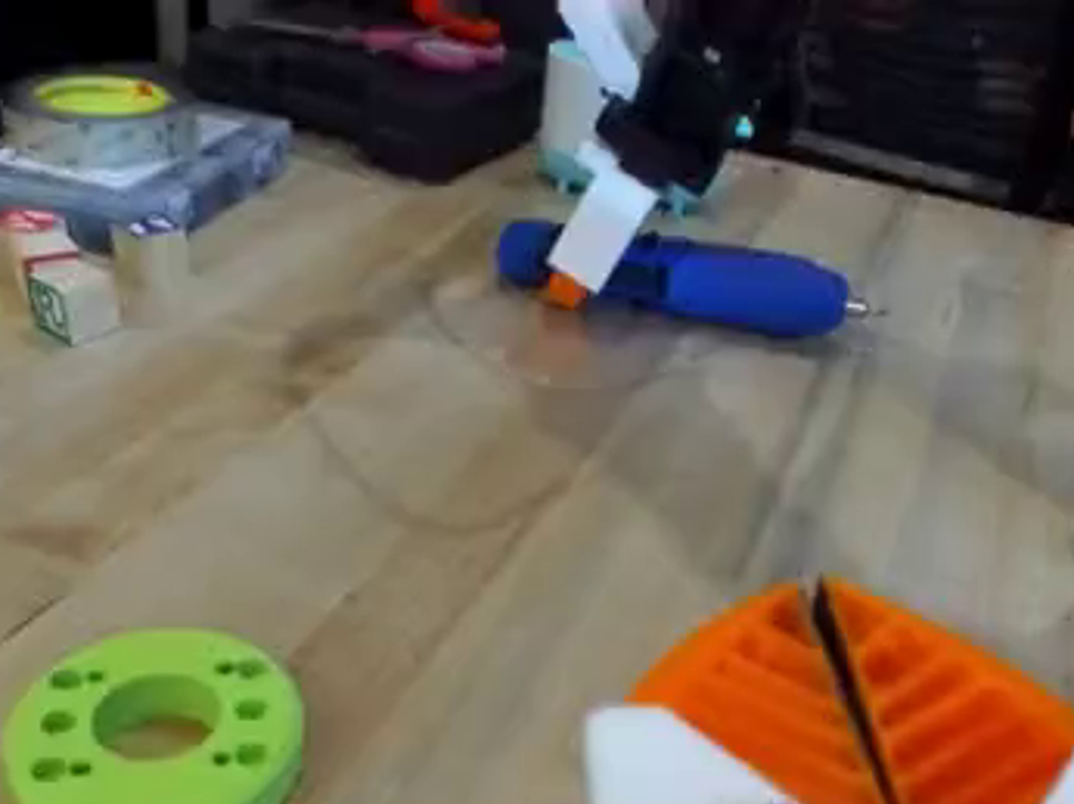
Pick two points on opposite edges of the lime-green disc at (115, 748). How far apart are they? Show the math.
Real size ≈ 8.8 cm
Edge pixels: (4, 748), (302, 748)
Size in the image = 302 - 4 = 298 px
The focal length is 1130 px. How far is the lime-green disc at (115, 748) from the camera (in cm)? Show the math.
Depth = focal length × real size / size in the image = 1130 × 8.8 / 298 = 33.4 cm
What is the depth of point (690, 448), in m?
0.55
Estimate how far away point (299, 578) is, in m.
0.44
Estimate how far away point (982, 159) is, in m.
1.74
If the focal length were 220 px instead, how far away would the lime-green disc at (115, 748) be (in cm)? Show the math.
Depth = focal length × real size / size in the image = 220 × 8.8 / 298 = 6.5 cm
